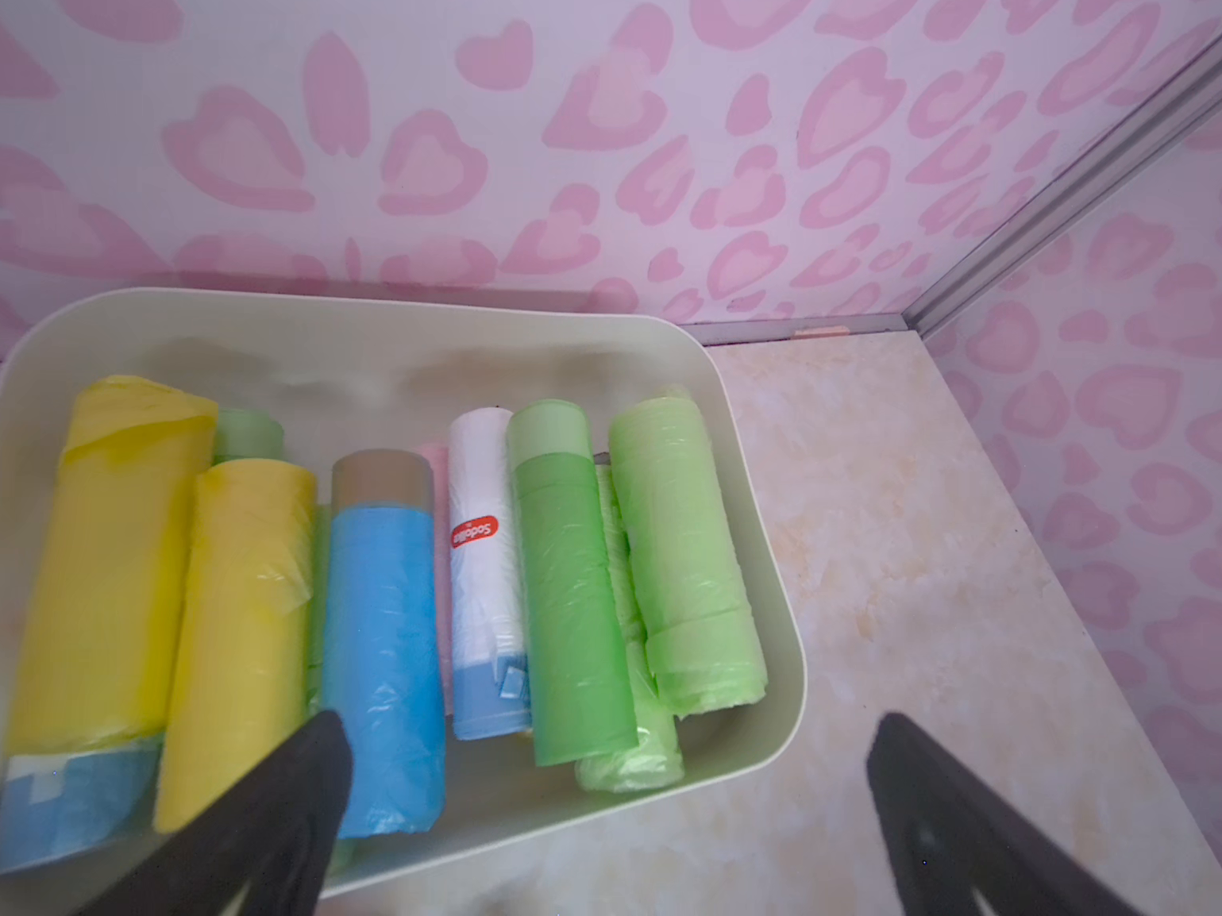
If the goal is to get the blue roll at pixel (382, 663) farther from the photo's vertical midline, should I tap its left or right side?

Right

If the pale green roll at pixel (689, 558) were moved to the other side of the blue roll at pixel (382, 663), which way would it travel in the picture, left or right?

Left

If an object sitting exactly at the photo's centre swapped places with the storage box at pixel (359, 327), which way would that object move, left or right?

Left

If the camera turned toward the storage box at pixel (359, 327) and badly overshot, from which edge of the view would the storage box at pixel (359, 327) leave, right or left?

Right

